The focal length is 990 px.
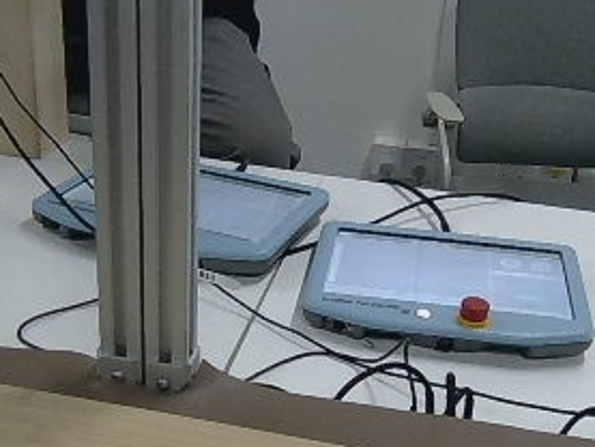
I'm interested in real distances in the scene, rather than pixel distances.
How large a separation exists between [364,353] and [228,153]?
577 millimetres

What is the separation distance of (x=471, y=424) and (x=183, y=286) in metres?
0.225

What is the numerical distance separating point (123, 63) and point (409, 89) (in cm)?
201.6

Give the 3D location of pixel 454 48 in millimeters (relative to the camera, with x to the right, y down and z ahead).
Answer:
(393, -435, 2514)

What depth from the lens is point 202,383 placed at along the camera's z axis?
2.313ft

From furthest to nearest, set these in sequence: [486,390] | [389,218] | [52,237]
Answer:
1. [389,218]
2. [52,237]
3. [486,390]

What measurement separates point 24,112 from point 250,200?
0.347m

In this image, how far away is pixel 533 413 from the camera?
0.886 meters

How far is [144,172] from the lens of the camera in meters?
0.640

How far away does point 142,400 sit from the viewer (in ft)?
2.245

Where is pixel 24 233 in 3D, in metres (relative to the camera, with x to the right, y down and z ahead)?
(-0.311, 0.013, 1.170)

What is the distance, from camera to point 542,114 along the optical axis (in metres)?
2.249

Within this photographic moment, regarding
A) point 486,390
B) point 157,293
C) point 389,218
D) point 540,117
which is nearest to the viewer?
point 157,293

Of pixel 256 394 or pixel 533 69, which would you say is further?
pixel 533 69

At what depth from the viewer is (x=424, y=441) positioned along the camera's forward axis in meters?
0.672

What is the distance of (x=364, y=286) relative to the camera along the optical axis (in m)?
1.040

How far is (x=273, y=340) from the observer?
983 millimetres

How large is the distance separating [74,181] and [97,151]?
2.026 feet

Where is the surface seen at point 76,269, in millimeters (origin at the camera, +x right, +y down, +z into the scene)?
(-238, 51, 1095)

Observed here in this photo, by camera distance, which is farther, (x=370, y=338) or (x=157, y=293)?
(x=370, y=338)

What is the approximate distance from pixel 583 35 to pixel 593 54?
53 millimetres

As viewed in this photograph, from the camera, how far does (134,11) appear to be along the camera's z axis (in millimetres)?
602
